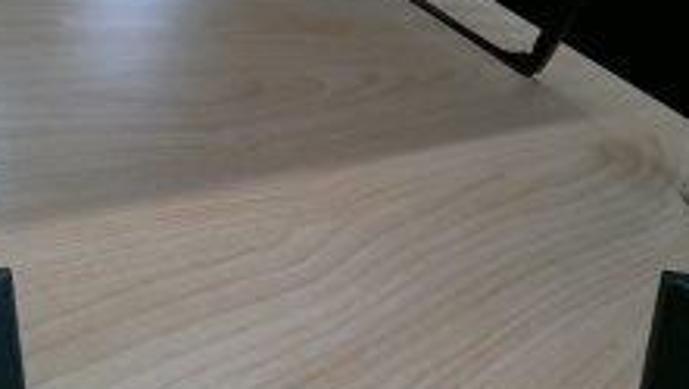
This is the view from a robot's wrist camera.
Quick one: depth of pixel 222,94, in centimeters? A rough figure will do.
It's roughly 39 cm from the lens.
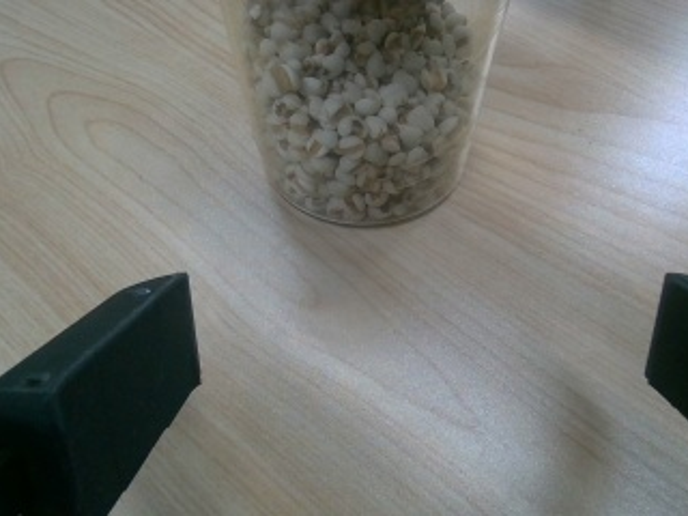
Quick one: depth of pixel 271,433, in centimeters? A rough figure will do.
It's roughly 12 cm from the lens.
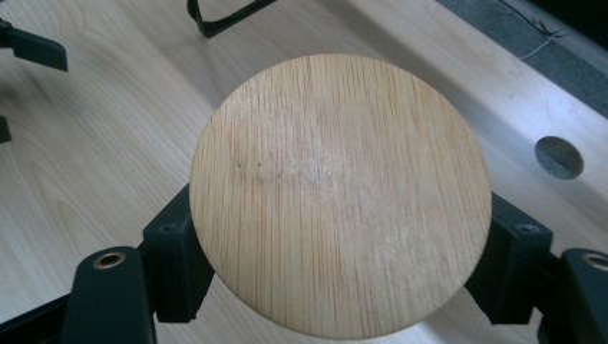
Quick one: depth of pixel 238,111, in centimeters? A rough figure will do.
It's roughly 7 cm from the lens.
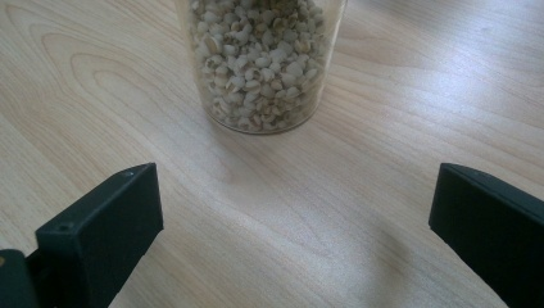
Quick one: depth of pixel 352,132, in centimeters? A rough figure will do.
It's roughly 16 cm from the lens.
